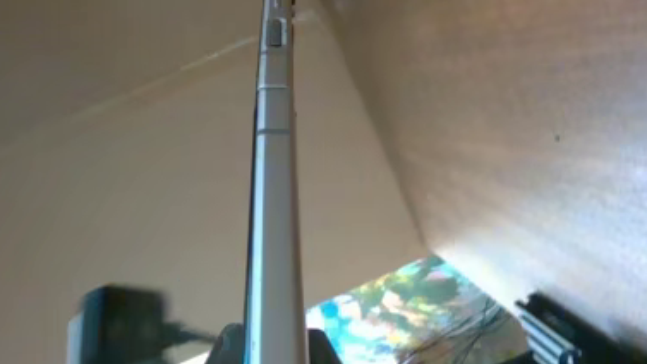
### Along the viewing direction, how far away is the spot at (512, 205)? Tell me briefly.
Roughly 47.0 cm from the viewpoint.

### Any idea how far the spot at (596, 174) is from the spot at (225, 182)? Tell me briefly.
57.5 cm or so.

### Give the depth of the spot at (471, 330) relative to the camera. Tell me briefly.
247.2 cm, roughly.

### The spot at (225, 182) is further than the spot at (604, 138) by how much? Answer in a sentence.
It's 51.2 cm farther away.

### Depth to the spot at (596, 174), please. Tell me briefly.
Depth: 33.2 cm.

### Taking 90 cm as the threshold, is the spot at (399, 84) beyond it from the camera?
No.

